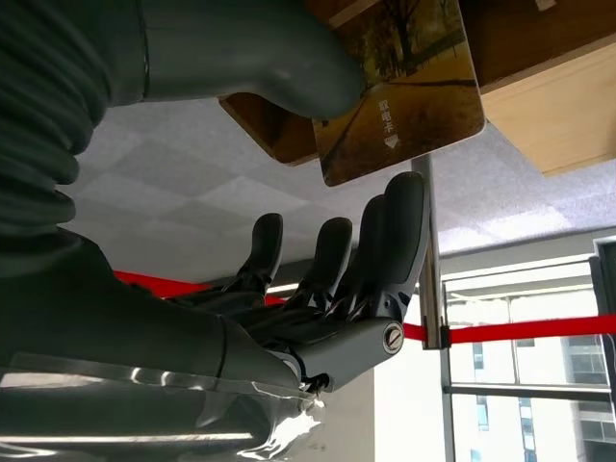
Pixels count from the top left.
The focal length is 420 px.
- how far away is the surface at x=230, y=220 from the camera in this shot
Roughly is fine. Don't use digits.
- Two hundred seventy-three centimetres.
- Quick one: depth of the surface at x=148, y=119? Roughly is fine. Don't use digits.
- One hundred seventy-one centimetres.
- Locate the picture card with one point.
- x=410, y=107
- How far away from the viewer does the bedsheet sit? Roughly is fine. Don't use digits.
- Not in the image.
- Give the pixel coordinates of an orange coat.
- Not in view.
